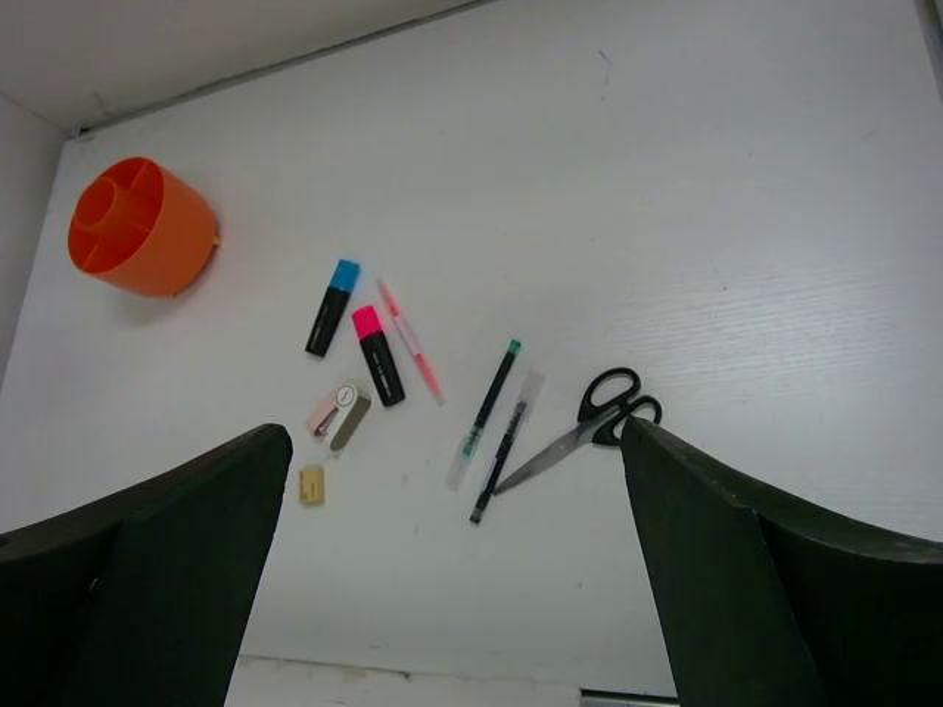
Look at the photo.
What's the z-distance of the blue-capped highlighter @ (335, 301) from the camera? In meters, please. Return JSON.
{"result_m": 0.604}
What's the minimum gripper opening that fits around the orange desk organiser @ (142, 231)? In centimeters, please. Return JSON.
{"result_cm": 14.8}
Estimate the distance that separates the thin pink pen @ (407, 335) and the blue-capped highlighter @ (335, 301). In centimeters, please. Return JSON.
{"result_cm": 9.1}
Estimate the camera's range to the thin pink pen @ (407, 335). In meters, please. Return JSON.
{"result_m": 0.576}
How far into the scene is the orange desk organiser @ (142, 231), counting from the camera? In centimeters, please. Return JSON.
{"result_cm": 63.8}
